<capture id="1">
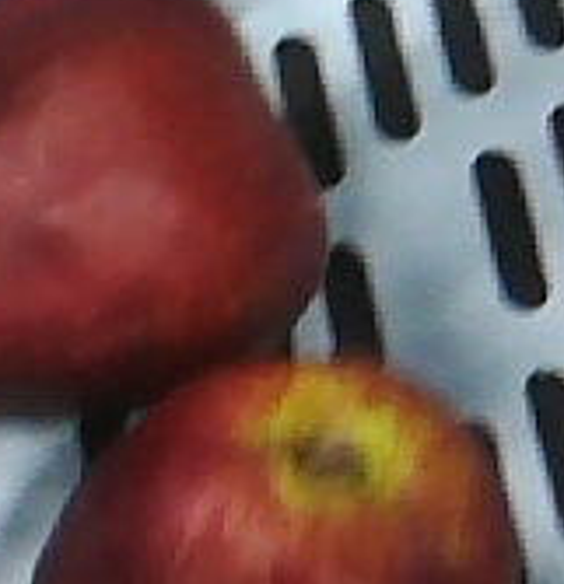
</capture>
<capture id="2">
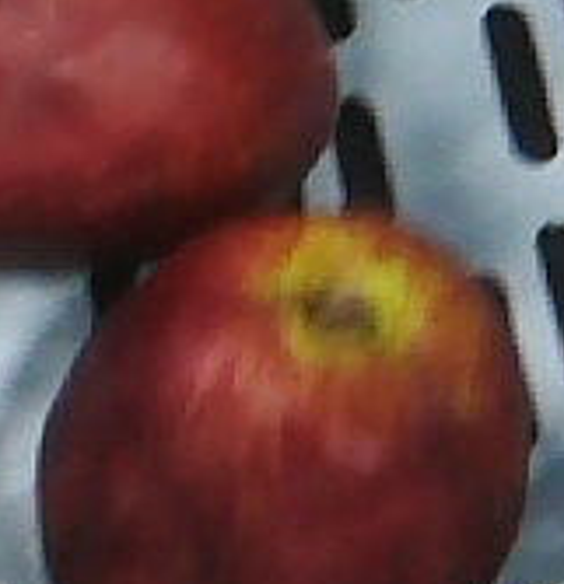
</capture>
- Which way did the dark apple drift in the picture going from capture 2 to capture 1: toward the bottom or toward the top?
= toward the bottom
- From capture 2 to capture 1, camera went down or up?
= up
